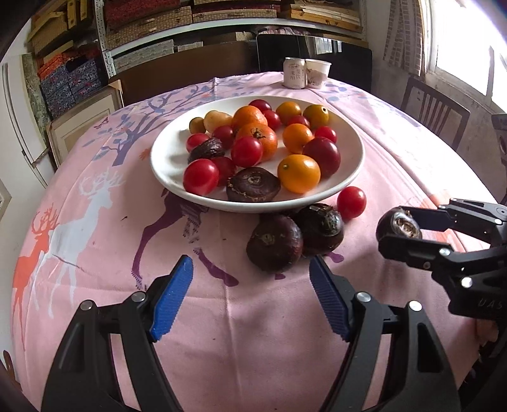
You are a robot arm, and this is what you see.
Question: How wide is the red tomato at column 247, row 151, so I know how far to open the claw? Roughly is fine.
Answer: That'd be about 0.03 meters.

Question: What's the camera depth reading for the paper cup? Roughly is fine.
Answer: About 0.41 meters from the camera.

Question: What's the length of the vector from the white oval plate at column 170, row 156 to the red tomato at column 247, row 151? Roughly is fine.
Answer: Close to 0.11 meters.

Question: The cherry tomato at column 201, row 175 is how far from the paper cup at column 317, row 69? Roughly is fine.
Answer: It comes to 0.49 meters.

